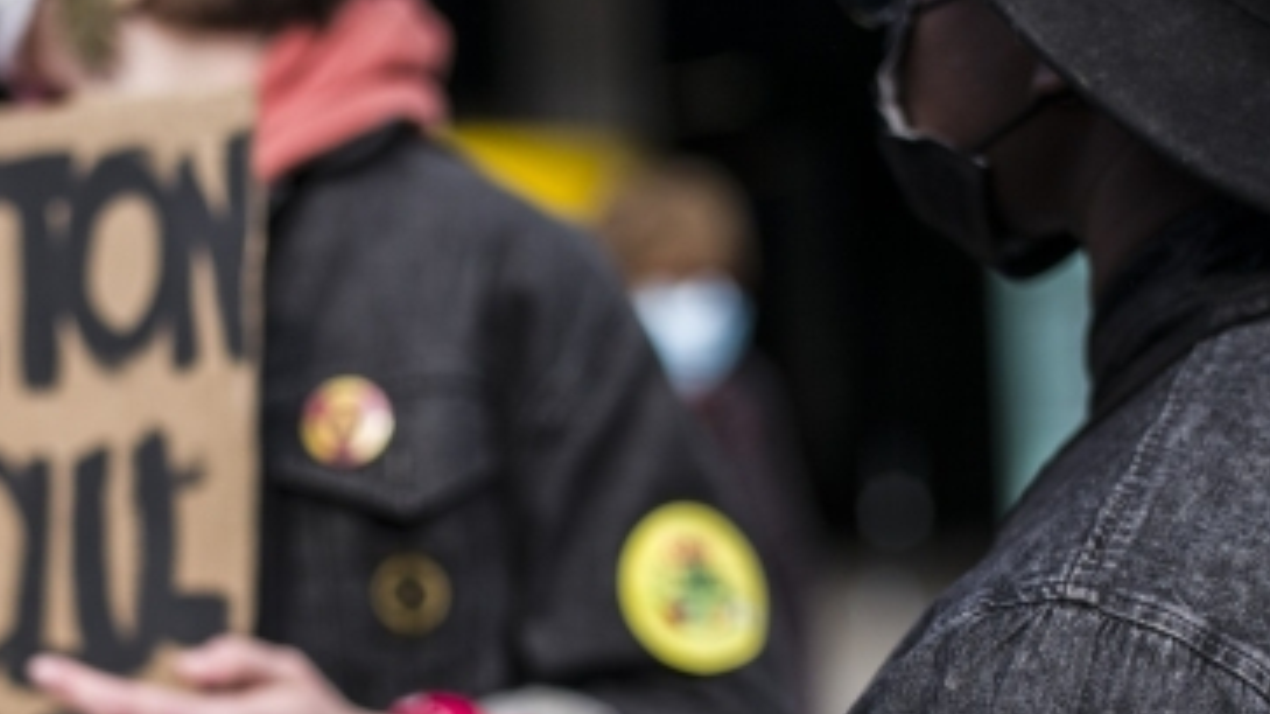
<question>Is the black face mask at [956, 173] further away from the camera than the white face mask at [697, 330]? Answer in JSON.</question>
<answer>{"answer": false}</answer>
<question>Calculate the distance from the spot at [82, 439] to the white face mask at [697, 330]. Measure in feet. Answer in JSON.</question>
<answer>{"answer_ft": 6.8}</answer>
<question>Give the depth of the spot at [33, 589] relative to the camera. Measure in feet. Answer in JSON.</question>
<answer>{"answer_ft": 5.7}</answer>
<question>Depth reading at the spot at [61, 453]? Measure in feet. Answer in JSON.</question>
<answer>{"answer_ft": 5.7}</answer>
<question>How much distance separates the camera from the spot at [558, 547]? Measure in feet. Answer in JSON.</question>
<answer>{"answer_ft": 6.0}</answer>
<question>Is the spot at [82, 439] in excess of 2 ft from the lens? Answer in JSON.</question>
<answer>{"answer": true}</answer>
